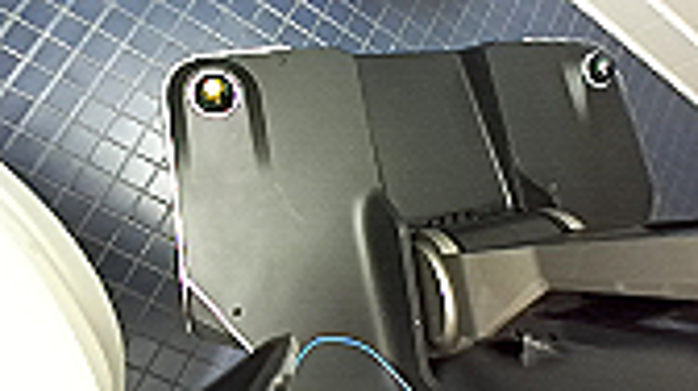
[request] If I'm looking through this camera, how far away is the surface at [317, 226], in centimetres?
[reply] Depth: 40.8 centimetres.
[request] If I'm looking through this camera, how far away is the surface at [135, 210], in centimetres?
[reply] Depth: 63.9 centimetres.
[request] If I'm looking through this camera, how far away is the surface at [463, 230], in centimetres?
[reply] Depth: 38.8 centimetres.
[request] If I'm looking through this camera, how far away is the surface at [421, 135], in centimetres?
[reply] Depth: 50.0 centimetres.
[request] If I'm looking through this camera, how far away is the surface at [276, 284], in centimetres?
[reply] Depth: 38.6 centimetres.
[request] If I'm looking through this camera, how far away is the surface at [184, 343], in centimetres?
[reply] Depth: 64.5 centimetres.
